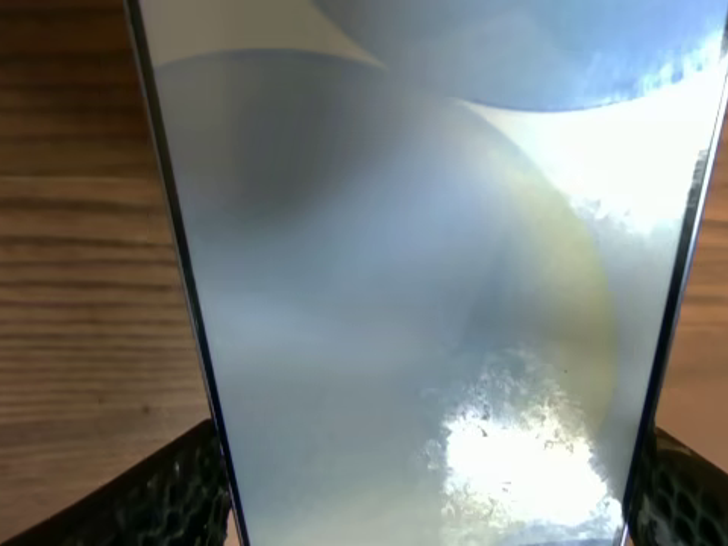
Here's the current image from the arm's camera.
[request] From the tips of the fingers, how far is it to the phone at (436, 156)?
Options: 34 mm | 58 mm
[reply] 58 mm
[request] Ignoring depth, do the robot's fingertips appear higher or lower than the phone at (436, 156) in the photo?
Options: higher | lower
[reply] lower
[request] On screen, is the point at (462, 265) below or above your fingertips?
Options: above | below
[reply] above
